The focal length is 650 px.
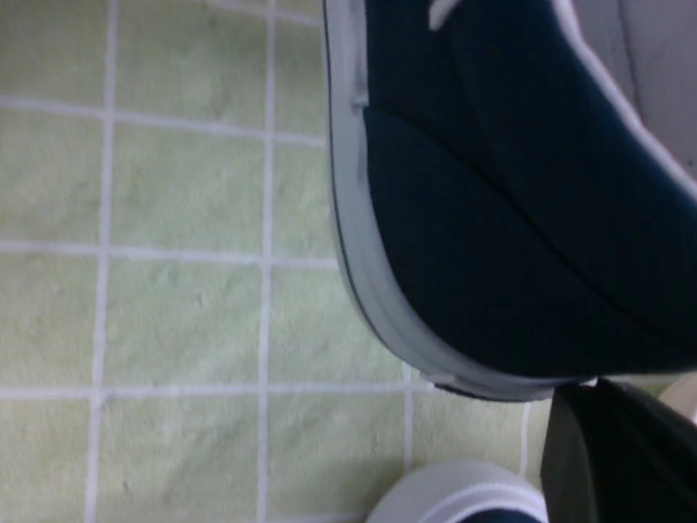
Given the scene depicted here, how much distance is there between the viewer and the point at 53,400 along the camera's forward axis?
0.182 metres

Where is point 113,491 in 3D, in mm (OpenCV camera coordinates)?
(-66, 65, 185)

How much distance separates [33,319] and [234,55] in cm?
10.1

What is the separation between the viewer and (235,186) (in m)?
0.207

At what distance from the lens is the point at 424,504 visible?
0.209 m

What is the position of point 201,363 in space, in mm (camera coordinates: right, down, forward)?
(-45, 31, 198)

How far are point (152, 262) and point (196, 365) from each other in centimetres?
3.3

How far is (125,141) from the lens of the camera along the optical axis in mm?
196

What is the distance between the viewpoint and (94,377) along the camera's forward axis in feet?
0.611

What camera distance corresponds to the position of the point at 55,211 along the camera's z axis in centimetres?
18.7

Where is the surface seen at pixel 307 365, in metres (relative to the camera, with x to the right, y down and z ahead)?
(-0.013, 0.033, 0.210)

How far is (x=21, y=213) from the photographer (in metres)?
0.184

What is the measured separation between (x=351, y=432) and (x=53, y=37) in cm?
15.0

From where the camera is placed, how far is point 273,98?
21.5 cm

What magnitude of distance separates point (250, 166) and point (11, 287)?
0.254 feet

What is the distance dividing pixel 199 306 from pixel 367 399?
6.3 cm

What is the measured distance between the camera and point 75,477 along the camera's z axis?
0.596ft

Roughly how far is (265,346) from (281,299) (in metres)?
0.016
